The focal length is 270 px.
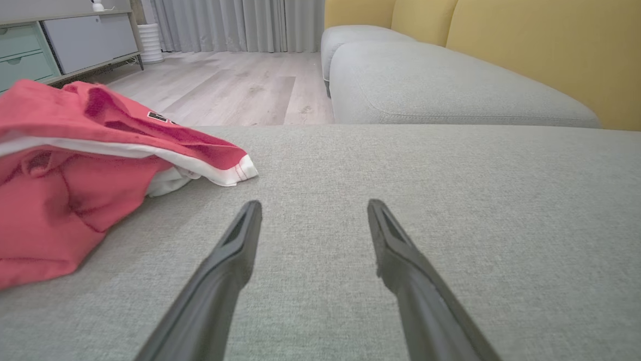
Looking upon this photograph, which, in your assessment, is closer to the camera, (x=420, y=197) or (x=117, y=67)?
(x=420, y=197)

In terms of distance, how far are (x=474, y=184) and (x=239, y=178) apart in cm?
21.8

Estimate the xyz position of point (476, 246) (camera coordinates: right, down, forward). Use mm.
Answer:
(109, 46, 186)

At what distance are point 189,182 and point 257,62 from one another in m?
2.844

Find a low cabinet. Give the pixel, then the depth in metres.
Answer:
(47, 44), 1.490 metres

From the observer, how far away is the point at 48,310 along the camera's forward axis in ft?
0.484

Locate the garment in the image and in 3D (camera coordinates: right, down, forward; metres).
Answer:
(62, 169), at (-0.181, -0.008, 0.176)

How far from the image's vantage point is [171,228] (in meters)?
0.202

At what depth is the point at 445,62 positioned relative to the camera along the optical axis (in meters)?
0.845

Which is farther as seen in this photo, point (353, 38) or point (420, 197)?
point (353, 38)

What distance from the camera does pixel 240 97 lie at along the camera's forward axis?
1758 mm

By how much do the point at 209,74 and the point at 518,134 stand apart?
2470 millimetres

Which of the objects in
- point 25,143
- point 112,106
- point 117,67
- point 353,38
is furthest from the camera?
point 117,67

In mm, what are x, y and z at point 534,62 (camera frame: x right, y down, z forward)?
(689, -380, 854)

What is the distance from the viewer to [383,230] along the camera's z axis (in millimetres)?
87

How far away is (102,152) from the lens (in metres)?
0.176

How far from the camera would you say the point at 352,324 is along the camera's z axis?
144 mm

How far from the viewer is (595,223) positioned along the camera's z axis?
20.4 centimetres

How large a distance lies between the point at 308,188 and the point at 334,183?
0.025 m
